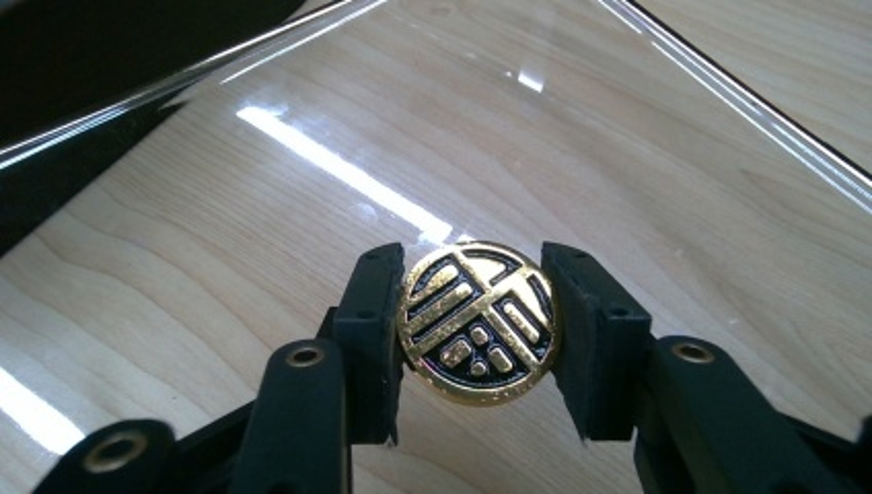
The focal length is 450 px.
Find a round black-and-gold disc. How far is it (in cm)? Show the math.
Location: (476, 326)
Endpoints: (464, 243), (489, 403)
Span in pixels = √((489 - 464)² + (403 - 243)²) = 162 px
Actual span ≈ 3.3 cm
Distance = focal length · actual span / span in pixels = 450 · 3.3 / 162 = 9.2 cm
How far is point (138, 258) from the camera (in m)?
0.165
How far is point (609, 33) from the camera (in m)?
0.220
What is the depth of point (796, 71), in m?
0.213
